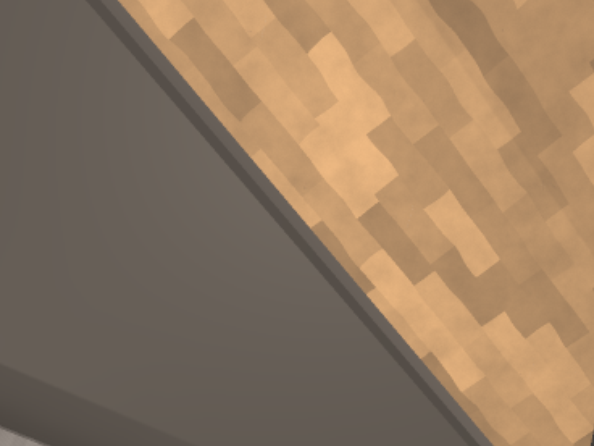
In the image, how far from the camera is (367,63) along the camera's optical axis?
2.687 ft

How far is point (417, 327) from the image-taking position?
928mm

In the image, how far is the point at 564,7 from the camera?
0.825 metres

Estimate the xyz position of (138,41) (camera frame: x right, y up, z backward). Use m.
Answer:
(-0.033, 0.038, -0.148)

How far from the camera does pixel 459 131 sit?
855mm

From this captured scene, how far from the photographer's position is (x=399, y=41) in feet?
2.675

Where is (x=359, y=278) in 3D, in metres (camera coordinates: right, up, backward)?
(0.078, -0.071, -0.899)

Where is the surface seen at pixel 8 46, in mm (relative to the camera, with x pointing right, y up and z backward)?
(-58, 36, -140)

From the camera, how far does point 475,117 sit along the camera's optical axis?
2.794ft

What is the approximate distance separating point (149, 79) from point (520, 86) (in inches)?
30.31

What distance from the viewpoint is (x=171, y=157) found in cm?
15.0

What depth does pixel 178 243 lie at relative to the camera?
0.156 meters

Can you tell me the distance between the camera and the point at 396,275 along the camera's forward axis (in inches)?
35.54
